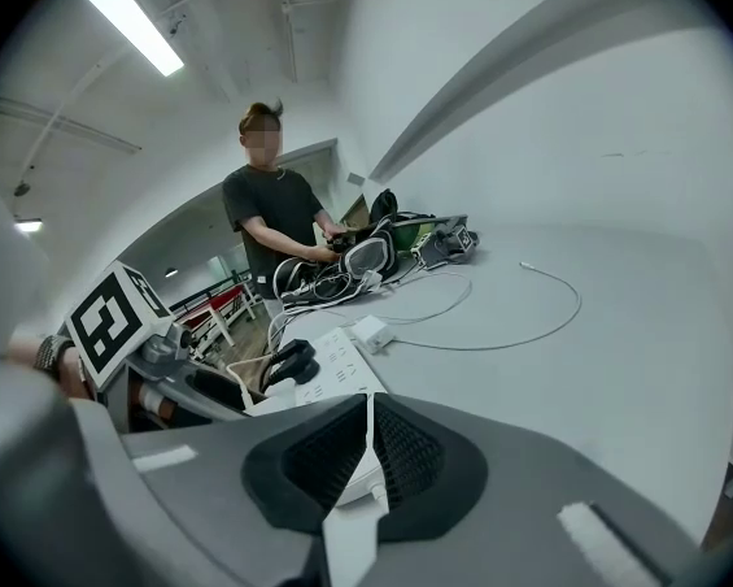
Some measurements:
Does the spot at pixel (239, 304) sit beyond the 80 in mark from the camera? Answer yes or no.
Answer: yes
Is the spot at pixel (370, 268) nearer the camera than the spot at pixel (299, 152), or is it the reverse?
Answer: The spot at pixel (370, 268) is closer to the camera.
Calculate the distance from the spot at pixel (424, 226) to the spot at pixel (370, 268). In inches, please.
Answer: Straight line: 9.7 in.
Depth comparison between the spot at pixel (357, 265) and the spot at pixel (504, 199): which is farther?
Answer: The spot at pixel (504, 199) is the farther one.
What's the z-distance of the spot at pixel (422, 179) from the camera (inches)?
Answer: Depth: 61.0 in.
